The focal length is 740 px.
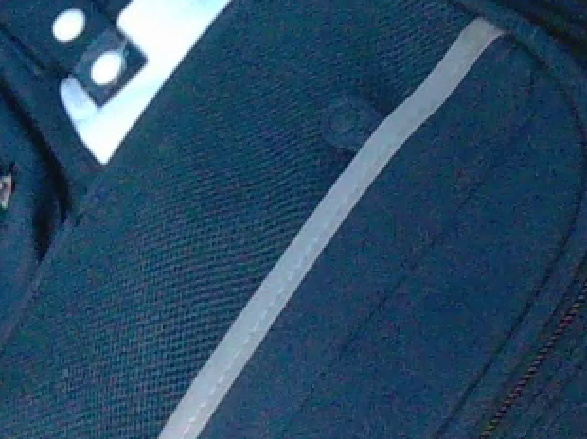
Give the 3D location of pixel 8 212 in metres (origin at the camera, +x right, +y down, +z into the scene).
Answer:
(-0.113, -0.002, 0.305)

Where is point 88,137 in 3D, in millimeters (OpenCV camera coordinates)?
(-75, -30, 280)

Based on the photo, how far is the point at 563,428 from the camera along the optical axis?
0.534ft

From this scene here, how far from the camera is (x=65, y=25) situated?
31.4 cm

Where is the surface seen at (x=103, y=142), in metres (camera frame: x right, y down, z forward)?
(-0.068, -0.027, 0.274)

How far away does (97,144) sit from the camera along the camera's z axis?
0.906ft

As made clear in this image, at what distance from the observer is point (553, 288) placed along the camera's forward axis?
15.4 cm

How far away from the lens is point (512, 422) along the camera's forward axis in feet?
0.519

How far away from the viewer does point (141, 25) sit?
0.290 meters

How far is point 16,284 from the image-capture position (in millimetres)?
296

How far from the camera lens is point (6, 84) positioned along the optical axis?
33.0 cm

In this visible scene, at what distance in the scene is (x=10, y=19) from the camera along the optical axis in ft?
1.105
